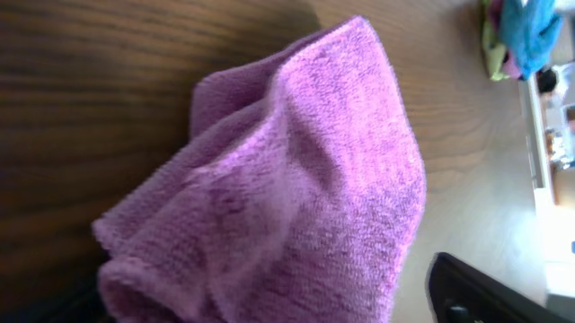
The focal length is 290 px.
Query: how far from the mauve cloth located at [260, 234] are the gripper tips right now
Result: 14 millimeters.
